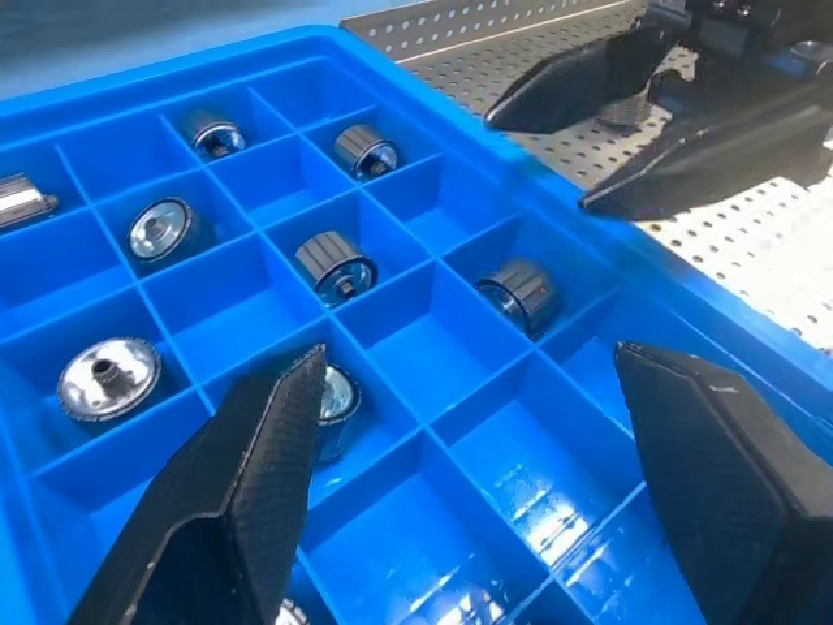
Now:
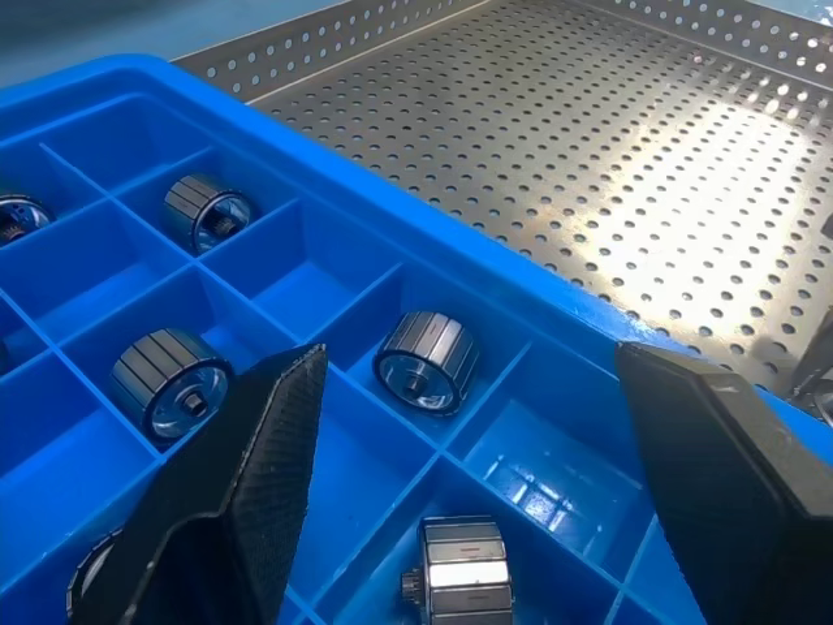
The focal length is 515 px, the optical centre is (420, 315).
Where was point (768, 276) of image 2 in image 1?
out of view
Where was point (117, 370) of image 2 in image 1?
[300, 253]
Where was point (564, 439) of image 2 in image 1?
hidden
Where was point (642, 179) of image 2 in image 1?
hidden
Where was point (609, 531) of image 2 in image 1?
hidden
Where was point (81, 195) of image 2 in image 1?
[272, 130]
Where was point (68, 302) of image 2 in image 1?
[254, 209]
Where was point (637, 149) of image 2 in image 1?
hidden
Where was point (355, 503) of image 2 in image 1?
[455, 383]
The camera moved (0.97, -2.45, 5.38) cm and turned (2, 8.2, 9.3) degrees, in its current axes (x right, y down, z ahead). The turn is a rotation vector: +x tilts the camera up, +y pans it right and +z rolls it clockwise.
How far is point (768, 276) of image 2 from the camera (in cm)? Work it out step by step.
Same point in image 1: out of view, so can't triangulate
Estimated depth ≈ 26.7 cm
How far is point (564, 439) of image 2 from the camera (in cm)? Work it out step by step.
Same point in image 1: hidden, so can't triangulate
Estimated depth ≈ 18.5 cm
